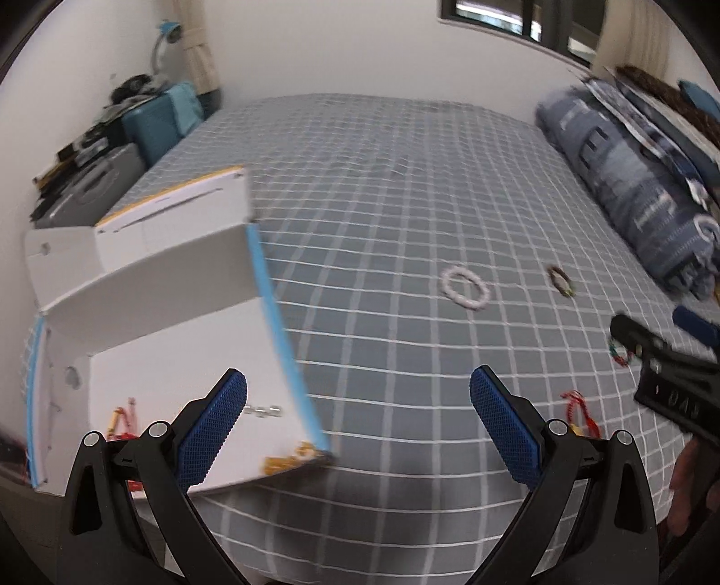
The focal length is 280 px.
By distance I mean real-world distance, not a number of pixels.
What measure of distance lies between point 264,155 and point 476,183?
56.9 centimetres

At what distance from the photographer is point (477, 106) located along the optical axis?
2.868ft

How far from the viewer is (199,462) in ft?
0.209

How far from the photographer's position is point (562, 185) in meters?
0.639

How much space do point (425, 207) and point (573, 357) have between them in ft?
1.223

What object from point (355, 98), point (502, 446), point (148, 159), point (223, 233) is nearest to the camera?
point (502, 446)

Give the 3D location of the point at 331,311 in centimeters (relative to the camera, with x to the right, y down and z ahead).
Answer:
(-3.5, 2.3, 34.0)

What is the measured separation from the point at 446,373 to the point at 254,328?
231mm

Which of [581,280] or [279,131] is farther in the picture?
[279,131]

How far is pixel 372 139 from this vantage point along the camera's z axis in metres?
0.741

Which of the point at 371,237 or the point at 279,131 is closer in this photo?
the point at 371,237

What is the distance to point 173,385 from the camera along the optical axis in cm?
26.4

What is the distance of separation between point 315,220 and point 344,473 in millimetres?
389

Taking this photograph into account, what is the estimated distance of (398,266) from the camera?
1.296 ft

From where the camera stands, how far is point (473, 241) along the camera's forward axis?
0.443 metres

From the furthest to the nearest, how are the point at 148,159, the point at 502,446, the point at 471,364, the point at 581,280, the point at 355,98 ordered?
the point at 355,98 → the point at 148,159 → the point at 581,280 → the point at 471,364 → the point at 502,446

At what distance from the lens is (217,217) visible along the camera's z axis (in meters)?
0.440

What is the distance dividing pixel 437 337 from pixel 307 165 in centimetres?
53.3

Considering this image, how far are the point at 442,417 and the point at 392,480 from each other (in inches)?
3.28

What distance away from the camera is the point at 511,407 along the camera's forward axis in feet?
0.251

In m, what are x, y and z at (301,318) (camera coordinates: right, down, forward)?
(-0.071, 0.032, 0.331)

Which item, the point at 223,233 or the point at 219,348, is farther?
the point at 219,348

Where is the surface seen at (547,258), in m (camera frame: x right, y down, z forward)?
(0.342, -0.063, 0.420)
